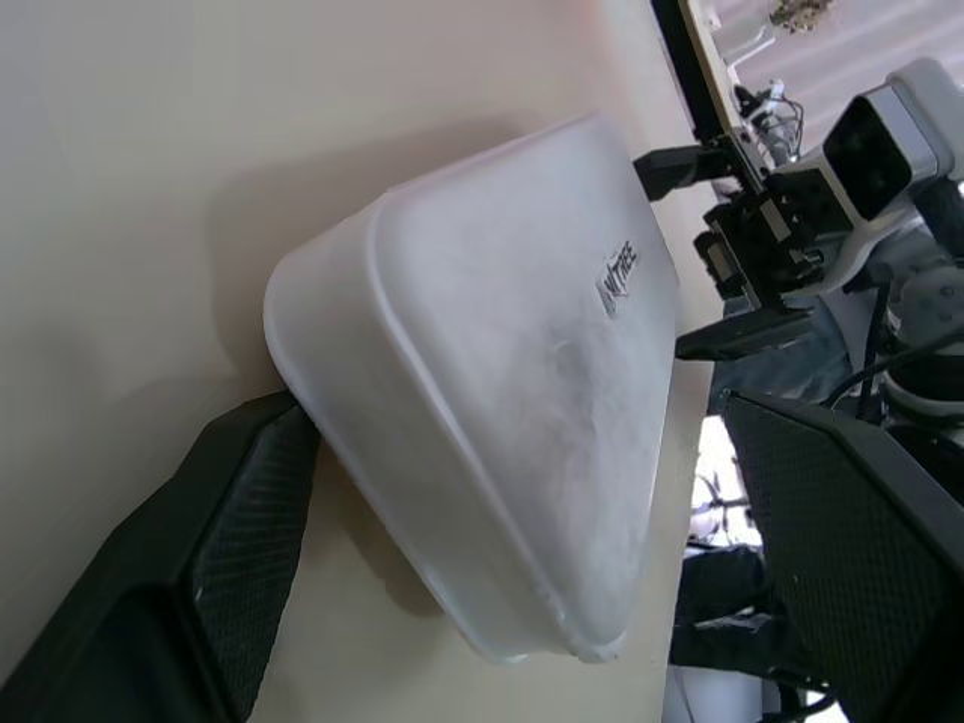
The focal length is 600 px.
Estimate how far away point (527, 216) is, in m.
0.118
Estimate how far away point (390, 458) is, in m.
0.084
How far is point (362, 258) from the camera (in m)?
0.076
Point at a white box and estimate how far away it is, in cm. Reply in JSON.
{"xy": [473, 338], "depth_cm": 8.4}
